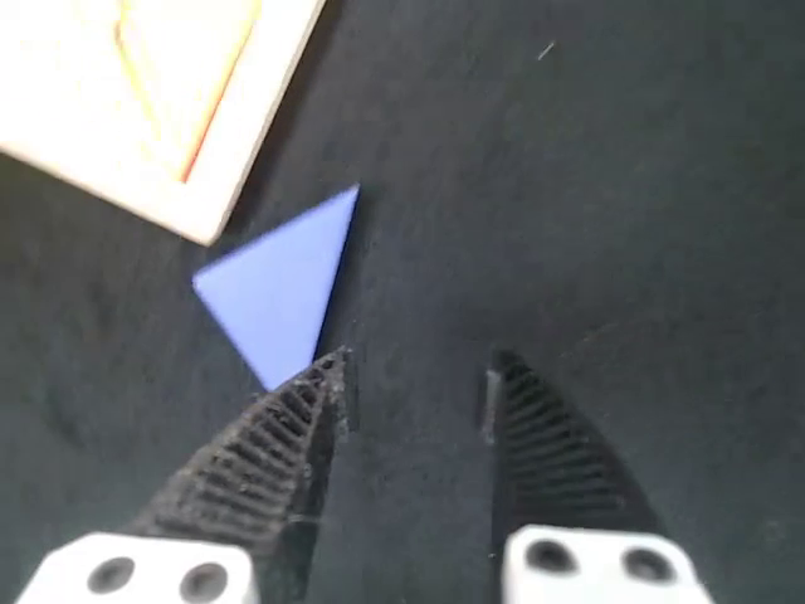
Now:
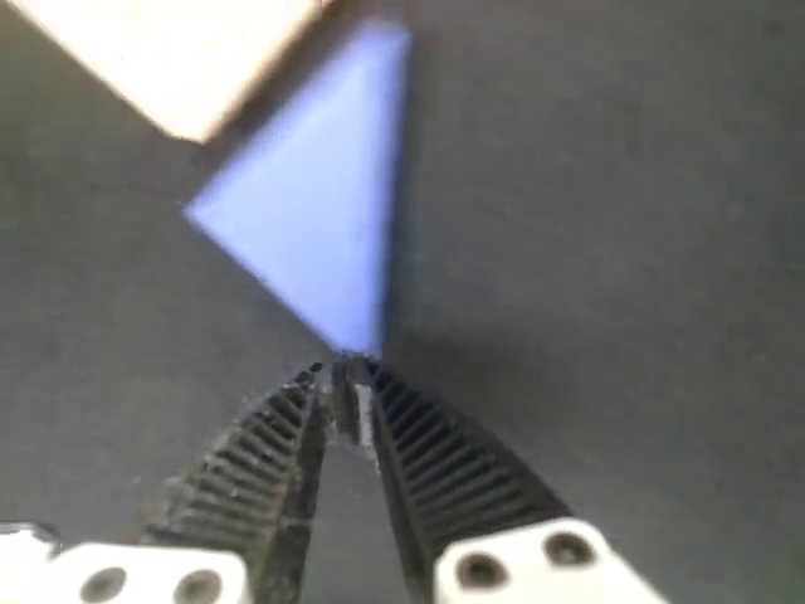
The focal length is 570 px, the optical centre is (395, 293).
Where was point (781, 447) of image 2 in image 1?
out of view
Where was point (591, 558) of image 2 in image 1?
on the gripper
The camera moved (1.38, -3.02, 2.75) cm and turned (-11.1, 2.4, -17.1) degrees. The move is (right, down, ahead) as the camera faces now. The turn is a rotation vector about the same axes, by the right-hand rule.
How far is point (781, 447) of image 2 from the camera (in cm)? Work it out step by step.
Same point in image 1: out of view, so can't triangulate
Depth by eye: about 14.7 cm
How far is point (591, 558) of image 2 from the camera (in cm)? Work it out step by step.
Same point in image 1: it moves with the camera, so can't triangulate
Depth by eye: about 7.7 cm
